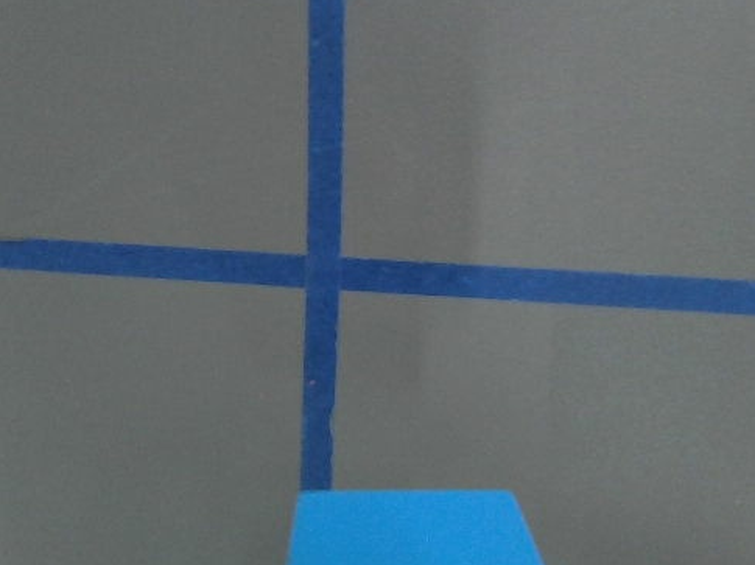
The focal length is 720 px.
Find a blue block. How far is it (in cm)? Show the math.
Location: (380, 559)
Edges: (288, 560), (540, 560)
Size in pixels = 540 - 288 = 252 px
True size ~ 4.6 cm
Distance from the camera = focal length * true size / size in pixels = 720 * 4.6 / 252 = 13.1 cm
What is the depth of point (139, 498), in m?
0.230
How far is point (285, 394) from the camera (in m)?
0.219
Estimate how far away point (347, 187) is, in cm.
20.6
